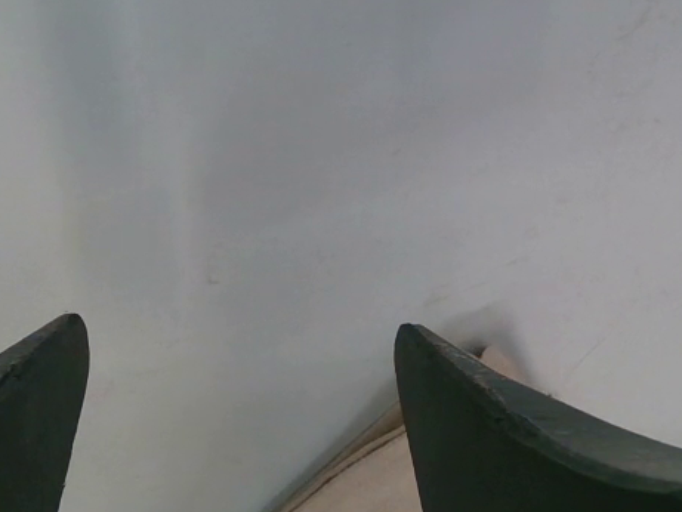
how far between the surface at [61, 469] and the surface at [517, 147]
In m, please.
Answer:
0.187
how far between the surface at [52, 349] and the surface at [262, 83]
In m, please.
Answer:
0.102
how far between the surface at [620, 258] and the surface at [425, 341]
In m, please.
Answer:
0.195
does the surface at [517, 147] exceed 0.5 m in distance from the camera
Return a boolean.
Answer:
False
